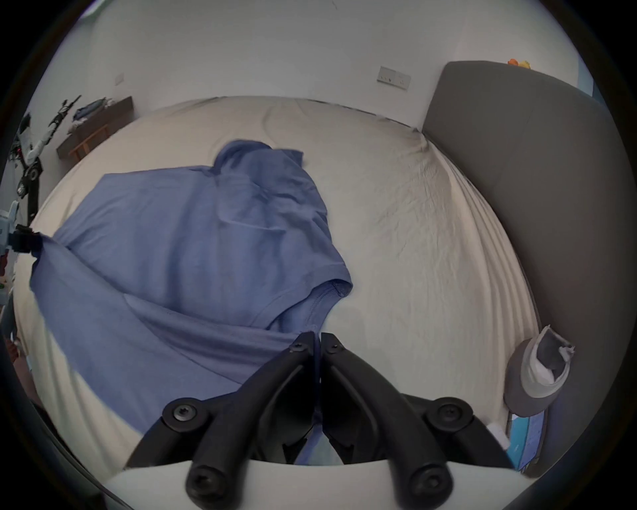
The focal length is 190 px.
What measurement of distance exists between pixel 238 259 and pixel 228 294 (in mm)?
37

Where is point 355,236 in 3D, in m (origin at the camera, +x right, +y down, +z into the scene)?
(0.046, -0.024, 0.231)

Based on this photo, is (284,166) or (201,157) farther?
(201,157)

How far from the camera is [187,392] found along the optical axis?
0.336 ft

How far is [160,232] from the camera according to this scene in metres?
0.180

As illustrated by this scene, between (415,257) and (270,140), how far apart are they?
39.6cm

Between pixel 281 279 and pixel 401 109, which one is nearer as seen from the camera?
pixel 281 279

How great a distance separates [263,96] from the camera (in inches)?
32.01

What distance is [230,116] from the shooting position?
1.689 feet

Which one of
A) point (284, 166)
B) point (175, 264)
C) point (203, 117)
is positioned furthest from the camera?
point (203, 117)

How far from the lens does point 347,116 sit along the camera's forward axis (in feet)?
2.153

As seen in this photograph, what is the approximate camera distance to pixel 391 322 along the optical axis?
17.0cm

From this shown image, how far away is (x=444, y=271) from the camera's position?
22.0cm

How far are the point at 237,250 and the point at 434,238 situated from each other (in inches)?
10.86

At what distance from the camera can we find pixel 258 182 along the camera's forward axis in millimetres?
254

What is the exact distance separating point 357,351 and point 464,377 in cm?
13.6

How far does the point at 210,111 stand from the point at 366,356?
0.978 m

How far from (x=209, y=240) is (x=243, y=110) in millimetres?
722

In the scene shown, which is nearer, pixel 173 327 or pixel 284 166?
pixel 173 327

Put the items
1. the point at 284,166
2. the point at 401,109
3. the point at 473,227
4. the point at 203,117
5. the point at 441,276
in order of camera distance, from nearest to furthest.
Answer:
1. the point at 441,276
2. the point at 284,166
3. the point at 473,227
4. the point at 203,117
5. the point at 401,109

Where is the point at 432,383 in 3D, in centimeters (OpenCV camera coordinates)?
(11.1, 12.5, 13.4)

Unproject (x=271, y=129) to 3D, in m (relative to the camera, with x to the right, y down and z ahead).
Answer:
(-0.128, -0.346, 0.435)

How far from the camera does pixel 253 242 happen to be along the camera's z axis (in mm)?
190
